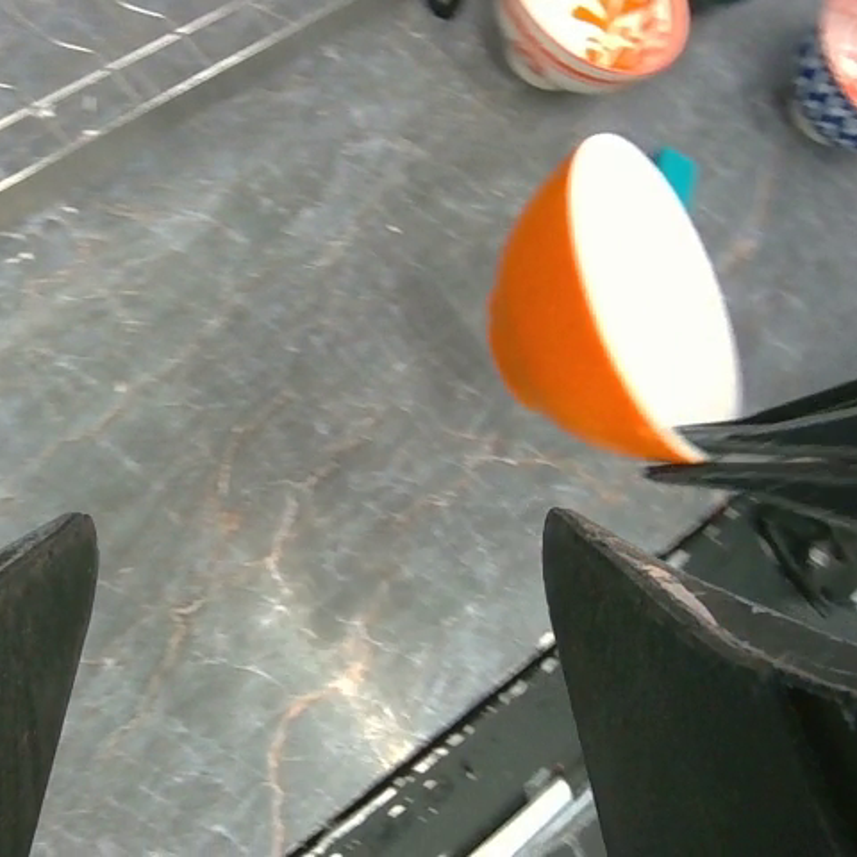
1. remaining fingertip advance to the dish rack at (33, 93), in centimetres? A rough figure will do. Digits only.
28
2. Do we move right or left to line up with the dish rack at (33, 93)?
left
